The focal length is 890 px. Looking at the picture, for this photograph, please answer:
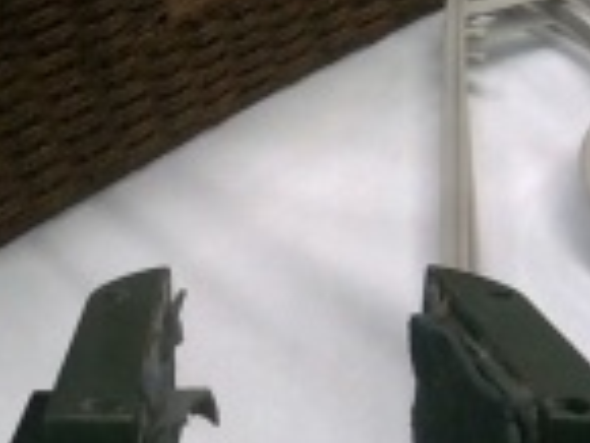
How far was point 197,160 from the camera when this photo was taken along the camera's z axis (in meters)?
0.462

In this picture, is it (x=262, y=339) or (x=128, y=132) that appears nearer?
(x=262, y=339)

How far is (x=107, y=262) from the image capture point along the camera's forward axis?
410mm

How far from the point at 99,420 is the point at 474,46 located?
0.411m

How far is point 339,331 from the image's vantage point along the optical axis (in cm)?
35.0

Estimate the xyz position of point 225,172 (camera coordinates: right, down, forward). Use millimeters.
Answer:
(-36, -24, 448)

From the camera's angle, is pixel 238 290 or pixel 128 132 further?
pixel 128 132

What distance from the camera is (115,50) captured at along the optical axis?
0.426 m

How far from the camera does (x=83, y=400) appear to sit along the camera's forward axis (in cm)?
7.7

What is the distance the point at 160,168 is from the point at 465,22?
17.2 cm

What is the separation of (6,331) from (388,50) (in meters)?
0.263

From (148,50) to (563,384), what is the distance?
38.4 centimetres

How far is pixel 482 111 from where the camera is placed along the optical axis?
1.472 ft

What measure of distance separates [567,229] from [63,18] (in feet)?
0.784

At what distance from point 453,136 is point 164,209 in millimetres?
141

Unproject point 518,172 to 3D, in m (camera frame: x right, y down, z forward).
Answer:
(0.098, -0.021, 0.405)

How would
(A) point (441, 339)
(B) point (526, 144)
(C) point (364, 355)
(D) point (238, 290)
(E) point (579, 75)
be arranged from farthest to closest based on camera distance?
1. (E) point (579, 75)
2. (B) point (526, 144)
3. (D) point (238, 290)
4. (C) point (364, 355)
5. (A) point (441, 339)

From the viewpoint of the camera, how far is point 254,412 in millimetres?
324

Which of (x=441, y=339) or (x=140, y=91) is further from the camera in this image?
(x=140, y=91)

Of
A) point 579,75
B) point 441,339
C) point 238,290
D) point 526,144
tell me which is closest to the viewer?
point 441,339

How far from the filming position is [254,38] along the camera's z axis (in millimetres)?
471

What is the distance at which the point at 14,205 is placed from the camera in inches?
16.78

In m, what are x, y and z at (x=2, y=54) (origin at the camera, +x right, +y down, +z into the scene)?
(-0.132, -0.075, 0.394)
